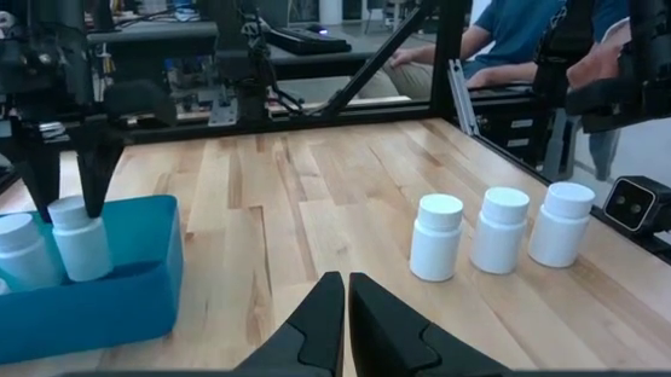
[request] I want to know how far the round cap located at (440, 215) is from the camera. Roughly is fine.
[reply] Approx. 32 centimetres
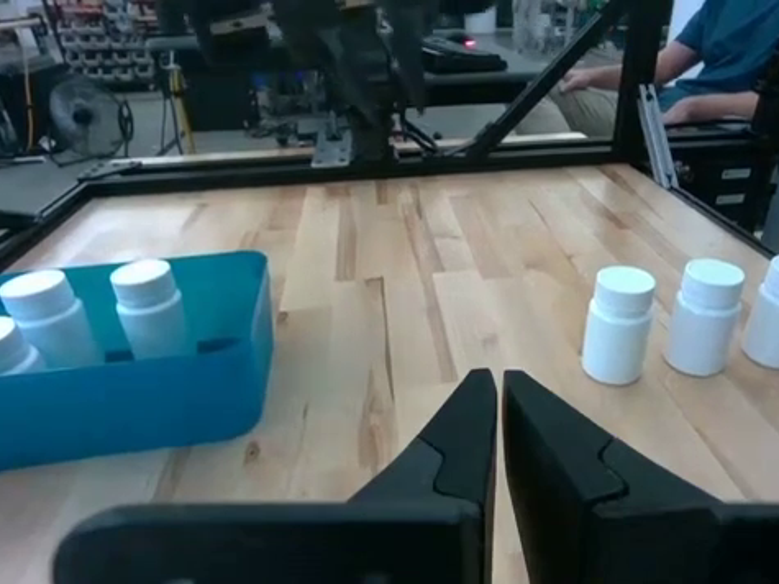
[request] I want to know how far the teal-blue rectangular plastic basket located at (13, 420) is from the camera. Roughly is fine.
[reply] Approx. 27 centimetres
